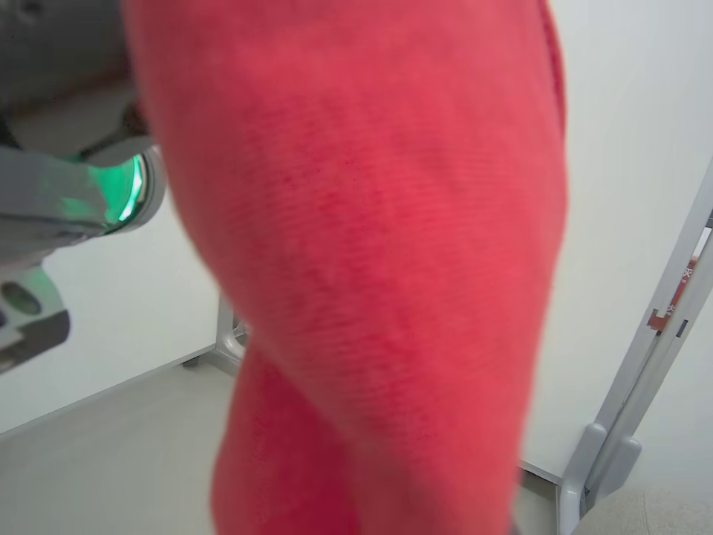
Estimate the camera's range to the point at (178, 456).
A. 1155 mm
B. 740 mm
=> B
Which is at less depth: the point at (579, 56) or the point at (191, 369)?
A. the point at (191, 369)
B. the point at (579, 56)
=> B
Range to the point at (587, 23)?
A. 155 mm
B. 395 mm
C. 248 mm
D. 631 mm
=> D
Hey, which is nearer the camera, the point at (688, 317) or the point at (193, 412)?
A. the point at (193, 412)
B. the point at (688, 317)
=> B
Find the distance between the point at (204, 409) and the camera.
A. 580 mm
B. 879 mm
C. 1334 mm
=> B
